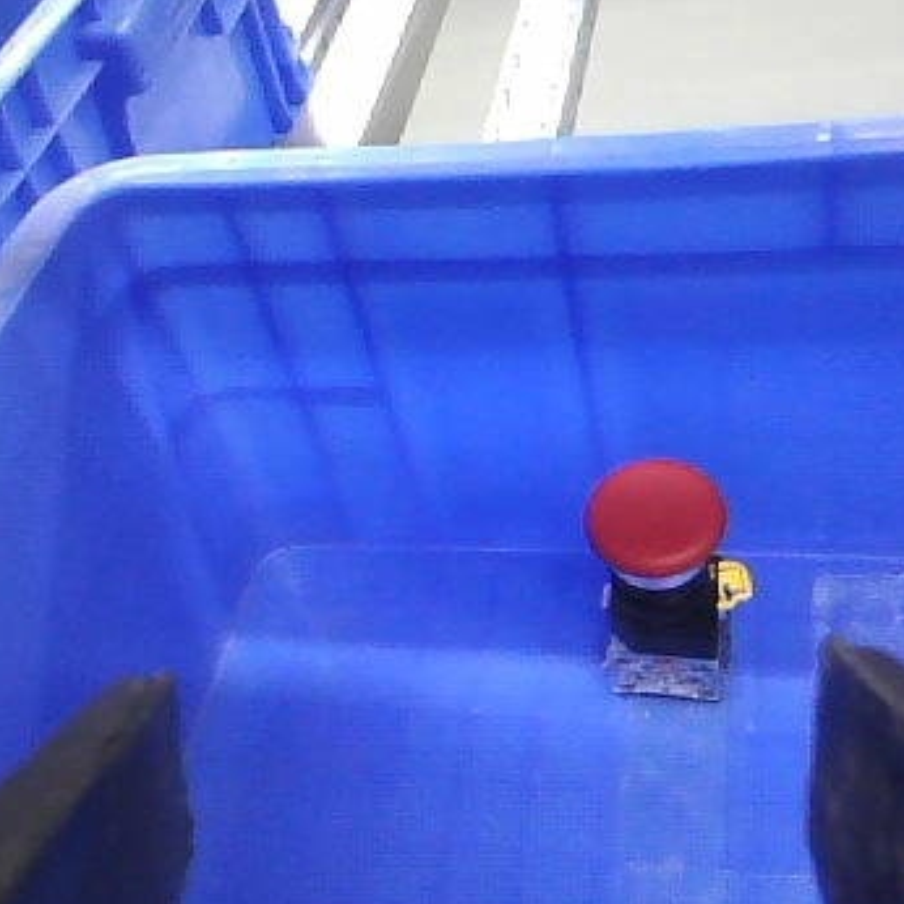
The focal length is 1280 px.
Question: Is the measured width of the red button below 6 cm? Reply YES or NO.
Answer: YES

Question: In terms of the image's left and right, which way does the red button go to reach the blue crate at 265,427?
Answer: Left

